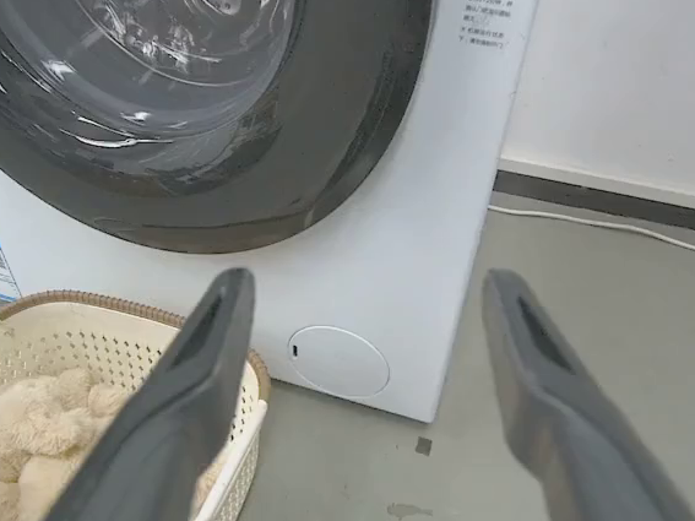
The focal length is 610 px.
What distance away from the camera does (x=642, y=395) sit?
747 millimetres

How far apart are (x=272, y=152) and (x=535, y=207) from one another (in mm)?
700

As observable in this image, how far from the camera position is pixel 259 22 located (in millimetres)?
479

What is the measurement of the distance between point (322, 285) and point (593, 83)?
0.595 meters

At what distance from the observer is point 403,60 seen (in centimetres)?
37.1

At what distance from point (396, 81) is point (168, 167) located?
0.727 feet

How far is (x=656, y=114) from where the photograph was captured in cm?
90.3

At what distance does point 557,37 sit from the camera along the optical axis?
0.885 metres

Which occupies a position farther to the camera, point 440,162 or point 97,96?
point 97,96

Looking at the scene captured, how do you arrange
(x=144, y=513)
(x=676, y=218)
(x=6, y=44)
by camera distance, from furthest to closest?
(x=676, y=218), (x=6, y=44), (x=144, y=513)

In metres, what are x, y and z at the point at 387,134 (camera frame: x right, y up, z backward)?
(0.027, 0.086, -0.404)

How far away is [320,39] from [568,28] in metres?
0.621

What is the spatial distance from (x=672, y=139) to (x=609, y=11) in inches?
8.83

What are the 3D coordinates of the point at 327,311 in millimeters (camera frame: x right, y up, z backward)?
(-19, -50, -597)

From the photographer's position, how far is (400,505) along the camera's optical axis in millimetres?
626

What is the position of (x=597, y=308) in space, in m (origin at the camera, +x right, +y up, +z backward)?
(0.360, -0.068, -0.861)

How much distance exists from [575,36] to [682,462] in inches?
23.51

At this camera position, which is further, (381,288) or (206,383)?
(381,288)

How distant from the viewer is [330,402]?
0.718m

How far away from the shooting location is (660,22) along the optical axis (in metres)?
0.829

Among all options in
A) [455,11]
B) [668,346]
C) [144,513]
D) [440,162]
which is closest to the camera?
[144,513]

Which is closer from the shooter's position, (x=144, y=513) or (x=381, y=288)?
(x=144, y=513)

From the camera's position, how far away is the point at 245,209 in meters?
0.490
